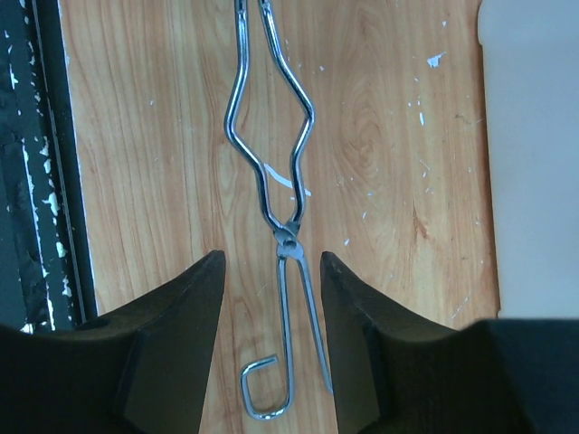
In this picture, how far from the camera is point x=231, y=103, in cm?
19.7 cm.
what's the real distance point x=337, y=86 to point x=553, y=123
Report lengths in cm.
12.9 cm.
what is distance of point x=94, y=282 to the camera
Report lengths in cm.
18.0 cm.
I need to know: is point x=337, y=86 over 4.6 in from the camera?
Yes.
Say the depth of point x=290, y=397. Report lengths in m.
0.214 m.
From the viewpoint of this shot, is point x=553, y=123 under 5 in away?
No.
